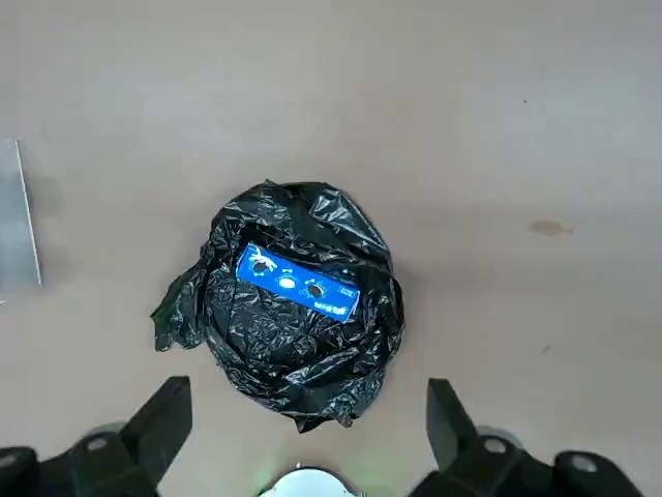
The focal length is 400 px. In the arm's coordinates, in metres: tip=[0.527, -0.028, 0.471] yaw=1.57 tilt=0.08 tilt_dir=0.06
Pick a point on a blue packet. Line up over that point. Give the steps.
Blue packet: pixel (297, 284)
Spot straight below the gripper: (329, 232)
Error right in the image ~ -0.048 m
Error up in the image ~ -0.079 m
Image right, in the arm's axes = (cos(yaw), sin(yaw)) = (cos(1.57), sin(1.57)) = (0.001, 1.000)
Image up, in the arm's axes = (-sin(yaw), cos(yaw)) = (-1.000, 0.001)
Move = error right * image right + error up * image up = -0.048 * (0.001, 1.000) + (-0.079) * (-1.000, 0.001) = (0.079, -0.048) m
New position = tip + move = (0.527, -0.028) + (0.079, -0.048) = (0.606, -0.076) m
Distance to move = sqrt(0.079**2 + (-0.048)**2) = 0.092 m
Lined up before the move (within 0.02 m)? 0.092 >= 0.02, so no
